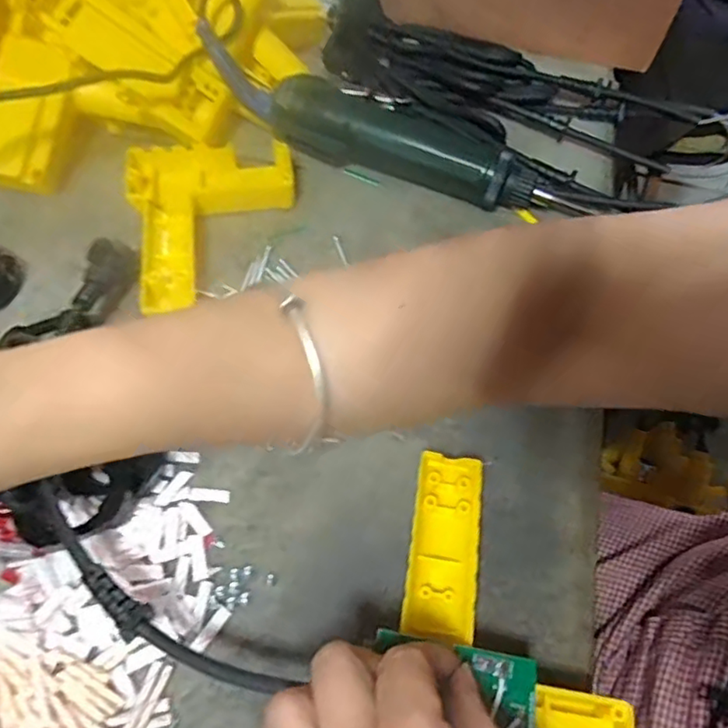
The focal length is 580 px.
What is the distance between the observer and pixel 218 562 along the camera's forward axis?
11.86 inches

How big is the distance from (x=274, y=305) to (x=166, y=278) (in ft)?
0.616

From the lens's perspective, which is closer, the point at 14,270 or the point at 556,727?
the point at 556,727

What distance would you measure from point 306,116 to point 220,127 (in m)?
0.071

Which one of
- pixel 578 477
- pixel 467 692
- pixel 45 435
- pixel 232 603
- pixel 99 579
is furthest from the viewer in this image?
pixel 578 477

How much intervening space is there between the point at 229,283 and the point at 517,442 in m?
0.215

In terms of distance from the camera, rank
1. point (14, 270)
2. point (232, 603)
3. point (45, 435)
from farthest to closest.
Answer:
point (14, 270), point (232, 603), point (45, 435)

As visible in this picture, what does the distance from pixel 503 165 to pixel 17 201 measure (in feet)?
1.175

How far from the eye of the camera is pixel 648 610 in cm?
44.4

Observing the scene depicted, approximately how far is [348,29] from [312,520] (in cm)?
40.3

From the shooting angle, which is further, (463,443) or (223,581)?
(463,443)

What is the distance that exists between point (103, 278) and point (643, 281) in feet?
1.012

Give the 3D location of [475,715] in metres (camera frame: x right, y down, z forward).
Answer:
(0.042, 0.133, 0.221)

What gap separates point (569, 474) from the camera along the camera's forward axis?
13.20 inches

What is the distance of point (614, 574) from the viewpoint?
0.482 m

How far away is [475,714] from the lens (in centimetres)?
22.2

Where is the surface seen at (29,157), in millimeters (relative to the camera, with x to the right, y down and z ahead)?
(-238, -147, 416)

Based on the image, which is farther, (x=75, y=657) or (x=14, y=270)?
(x=14, y=270)

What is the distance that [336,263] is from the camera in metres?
0.417

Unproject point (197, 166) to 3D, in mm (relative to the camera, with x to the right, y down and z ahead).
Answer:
(-126, -149, 443)

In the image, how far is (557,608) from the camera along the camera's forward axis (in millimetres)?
299

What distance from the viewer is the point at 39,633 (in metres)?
0.277

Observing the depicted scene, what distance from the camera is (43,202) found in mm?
435
